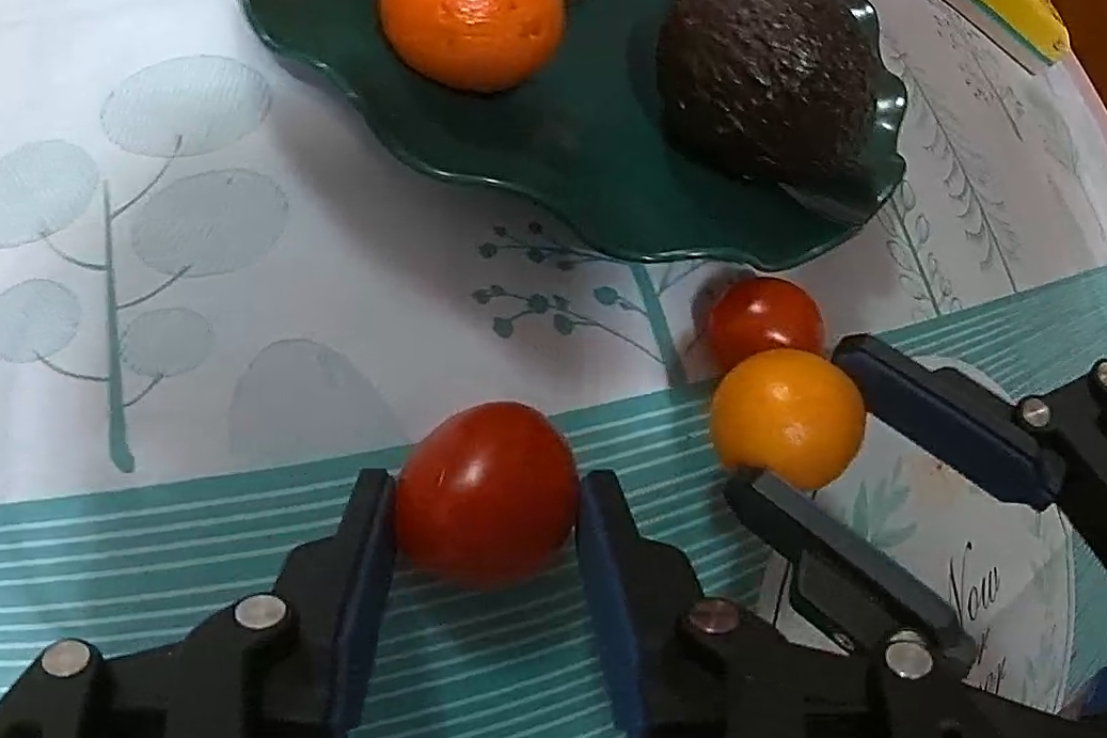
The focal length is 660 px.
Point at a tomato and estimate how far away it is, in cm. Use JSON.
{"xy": [487, 495], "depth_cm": 10.6}
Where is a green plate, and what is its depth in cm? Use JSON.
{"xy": [578, 158], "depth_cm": 16.1}
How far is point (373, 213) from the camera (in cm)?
14.8
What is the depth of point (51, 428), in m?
0.112
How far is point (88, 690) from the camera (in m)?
0.060
